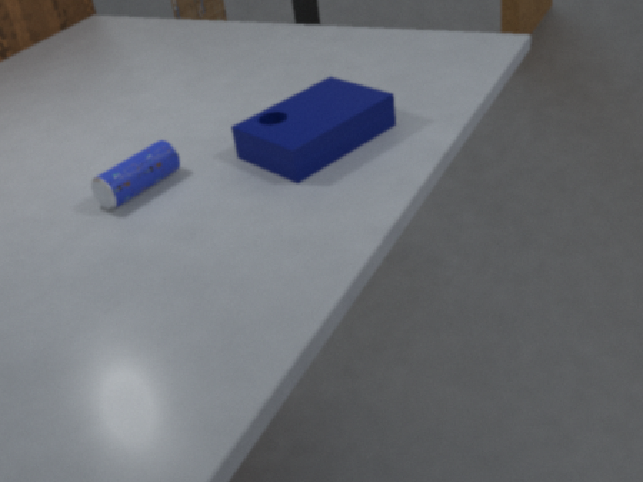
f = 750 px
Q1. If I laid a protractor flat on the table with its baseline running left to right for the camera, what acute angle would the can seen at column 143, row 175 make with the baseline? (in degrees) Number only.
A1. 52

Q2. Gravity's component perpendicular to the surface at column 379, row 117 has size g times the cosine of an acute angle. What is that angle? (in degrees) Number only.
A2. 90

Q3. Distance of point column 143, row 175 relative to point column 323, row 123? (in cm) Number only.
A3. 27.5

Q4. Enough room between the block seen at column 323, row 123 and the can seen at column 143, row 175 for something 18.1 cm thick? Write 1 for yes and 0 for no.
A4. 0

